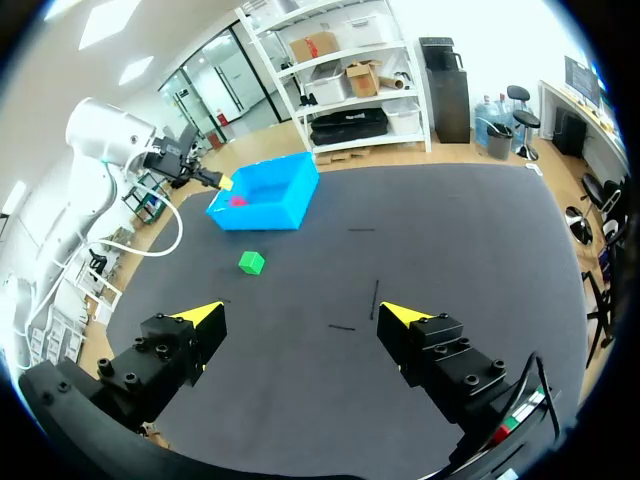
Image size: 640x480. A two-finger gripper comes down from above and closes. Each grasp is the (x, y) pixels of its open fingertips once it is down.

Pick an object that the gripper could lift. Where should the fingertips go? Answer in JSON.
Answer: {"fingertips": [[248, 277], [261, 254]]}

